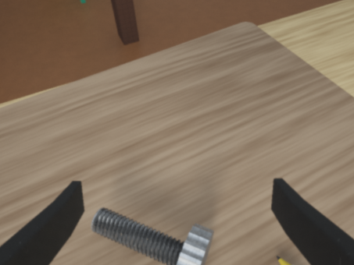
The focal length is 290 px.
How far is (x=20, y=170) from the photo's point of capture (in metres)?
0.282

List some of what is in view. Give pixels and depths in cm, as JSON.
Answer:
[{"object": "bolt", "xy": [157, 241], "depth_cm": 20.5}]

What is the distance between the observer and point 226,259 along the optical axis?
226mm

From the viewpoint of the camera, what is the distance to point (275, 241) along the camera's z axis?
9.18 inches

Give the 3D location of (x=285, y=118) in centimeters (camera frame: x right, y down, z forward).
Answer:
(11.5, -1.5, 31.1)

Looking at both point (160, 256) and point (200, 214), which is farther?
point (200, 214)

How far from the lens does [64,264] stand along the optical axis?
8.93 inches

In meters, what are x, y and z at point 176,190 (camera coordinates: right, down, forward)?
(-0.001, 0.052, 0.263)

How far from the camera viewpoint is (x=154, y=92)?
344 millimetres

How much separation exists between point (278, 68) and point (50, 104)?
27.9 centimetres

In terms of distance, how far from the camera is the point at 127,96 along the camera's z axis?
34.2cm

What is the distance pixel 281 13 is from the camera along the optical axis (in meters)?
1.959

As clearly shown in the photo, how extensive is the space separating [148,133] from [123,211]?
8.7 cm

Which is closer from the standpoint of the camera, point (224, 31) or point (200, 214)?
point (200, 214)

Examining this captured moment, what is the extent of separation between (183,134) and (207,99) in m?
0.058

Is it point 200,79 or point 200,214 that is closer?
point 200,214

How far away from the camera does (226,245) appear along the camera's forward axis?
0.762 feet

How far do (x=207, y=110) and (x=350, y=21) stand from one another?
0.270 meters
